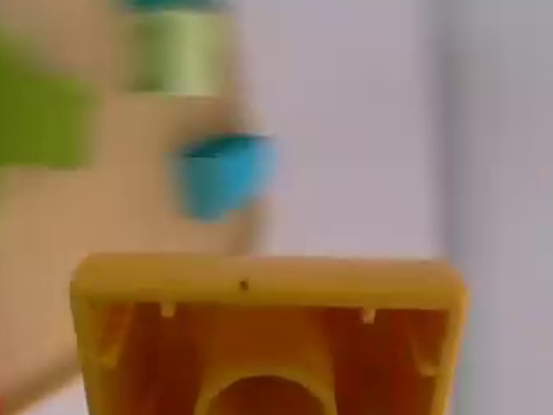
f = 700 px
How far does the camera sit from point (142, 251) (metres)? Answer: It's roughly 0.309 m from the lens.
How far does the camera sit from point (179, 0) (metres)? Answer: It's roughly 0.277 m from the lens.
How far does the camera sit from the yellow-orange block at (269, 292) (metres)? Answer: It's roughly 0.061 m from the lens.
How far does the camera sit from point (369, 56) (metres)? Answer: It's roughly 0.411 m from the lens.
How far does the camera sit from point (95, 312) (metres)? Answer: It's roughly 0.063 m from the lens.
How far does the camera sit from point (394, 353) (metres)? Answer: It's roughly 0.072 m from the lens.
